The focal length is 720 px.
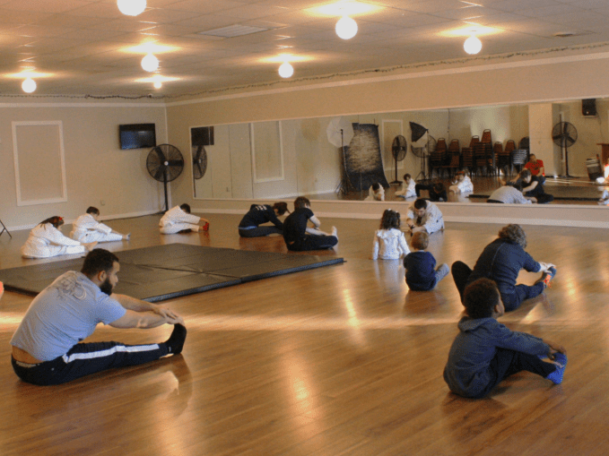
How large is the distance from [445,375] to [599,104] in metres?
8.00

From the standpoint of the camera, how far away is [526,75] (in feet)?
36.2

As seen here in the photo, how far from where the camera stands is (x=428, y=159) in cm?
1310

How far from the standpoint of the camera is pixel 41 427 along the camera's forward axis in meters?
3.61

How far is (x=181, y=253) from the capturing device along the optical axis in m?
9.30

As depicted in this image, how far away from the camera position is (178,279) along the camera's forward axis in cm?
737

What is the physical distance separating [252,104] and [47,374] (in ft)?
36.9

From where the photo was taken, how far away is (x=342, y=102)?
43.9ft

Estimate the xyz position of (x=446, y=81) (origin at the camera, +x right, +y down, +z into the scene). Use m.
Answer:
(2.35, -2.44, 11.92)

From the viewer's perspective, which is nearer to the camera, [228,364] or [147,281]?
[228,364]

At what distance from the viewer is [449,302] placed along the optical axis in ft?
20.1

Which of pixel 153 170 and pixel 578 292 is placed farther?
pixel 153 170

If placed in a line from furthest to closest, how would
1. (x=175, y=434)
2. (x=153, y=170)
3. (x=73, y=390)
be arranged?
1. (x=153, y=170)
2. (x=73, y=390)
3. (x=175, y=434)

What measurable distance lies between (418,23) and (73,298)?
17.5 feet

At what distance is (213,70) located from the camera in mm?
11640

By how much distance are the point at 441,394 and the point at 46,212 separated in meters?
12.7

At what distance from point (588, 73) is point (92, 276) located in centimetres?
863

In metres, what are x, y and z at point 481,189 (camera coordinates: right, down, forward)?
(3.10, -0.68, 12.66)

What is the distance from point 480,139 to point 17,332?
9.47m

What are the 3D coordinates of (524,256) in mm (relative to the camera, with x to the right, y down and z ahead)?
(1683, 220, 5546)

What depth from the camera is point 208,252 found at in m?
9.34

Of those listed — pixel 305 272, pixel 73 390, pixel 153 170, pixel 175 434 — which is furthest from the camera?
pixel 153 170

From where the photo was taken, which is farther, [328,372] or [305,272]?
[305,272]
